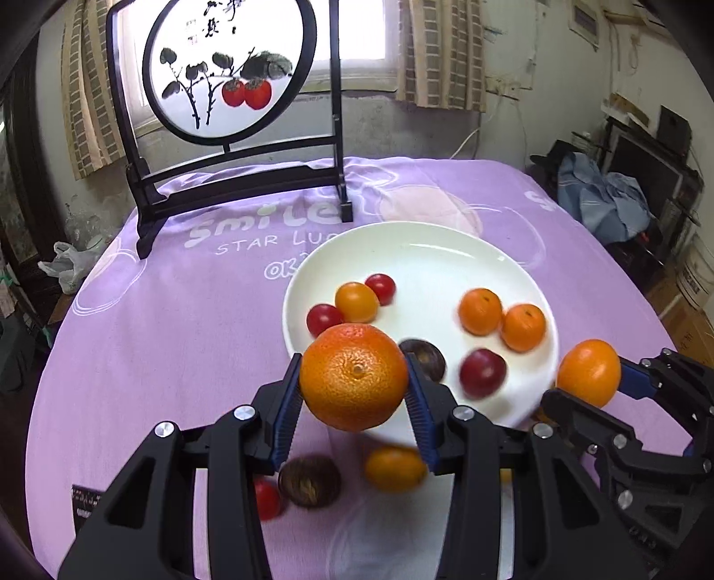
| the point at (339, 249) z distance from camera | 11.5 inches |
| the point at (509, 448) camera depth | 2.5 inches |
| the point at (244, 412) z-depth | 3.0 inches |
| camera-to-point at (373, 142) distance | 37.5 inches |
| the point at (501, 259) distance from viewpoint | 11.1 inches |
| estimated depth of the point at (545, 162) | 34.3 inches |
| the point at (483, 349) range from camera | 7.4 inches |
